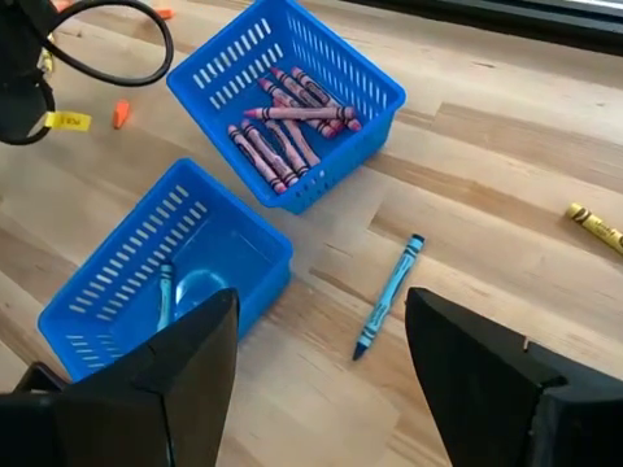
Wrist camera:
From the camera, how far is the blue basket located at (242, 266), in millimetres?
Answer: 312
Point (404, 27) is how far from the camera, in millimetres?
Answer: 350
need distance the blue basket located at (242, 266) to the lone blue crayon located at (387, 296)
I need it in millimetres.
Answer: 108
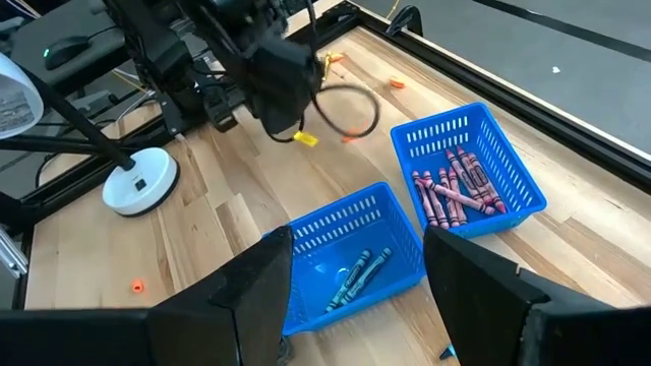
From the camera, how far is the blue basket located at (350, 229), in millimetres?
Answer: 394
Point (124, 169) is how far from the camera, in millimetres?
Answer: 555
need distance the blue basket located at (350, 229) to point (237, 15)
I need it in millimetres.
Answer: 259
